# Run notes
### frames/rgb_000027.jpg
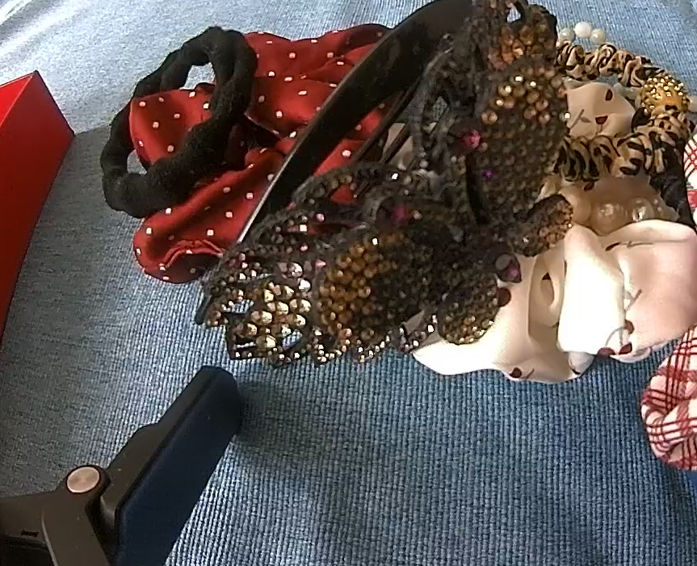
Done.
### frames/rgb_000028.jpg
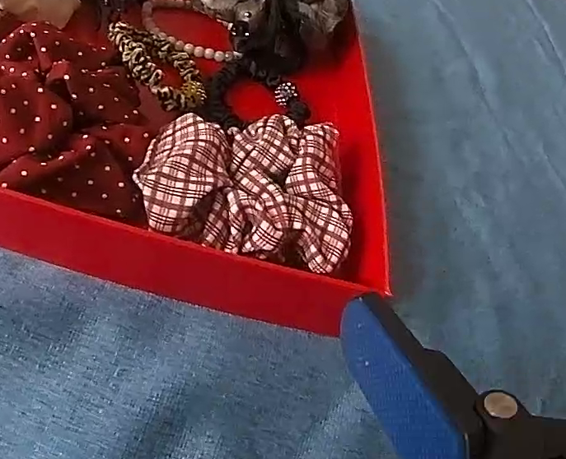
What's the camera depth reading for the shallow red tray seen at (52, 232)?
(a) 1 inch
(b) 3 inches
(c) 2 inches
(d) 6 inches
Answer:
d
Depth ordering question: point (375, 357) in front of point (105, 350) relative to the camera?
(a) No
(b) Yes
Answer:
b
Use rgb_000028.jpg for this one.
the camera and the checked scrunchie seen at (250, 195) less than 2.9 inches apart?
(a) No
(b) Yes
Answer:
a
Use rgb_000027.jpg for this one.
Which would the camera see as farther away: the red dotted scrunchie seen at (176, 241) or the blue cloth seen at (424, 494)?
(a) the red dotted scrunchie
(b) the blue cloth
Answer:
a
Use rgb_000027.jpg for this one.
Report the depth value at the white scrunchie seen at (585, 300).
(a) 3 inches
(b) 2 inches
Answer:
a
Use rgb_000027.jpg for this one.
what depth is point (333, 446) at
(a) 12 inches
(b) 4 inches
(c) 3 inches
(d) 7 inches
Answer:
b
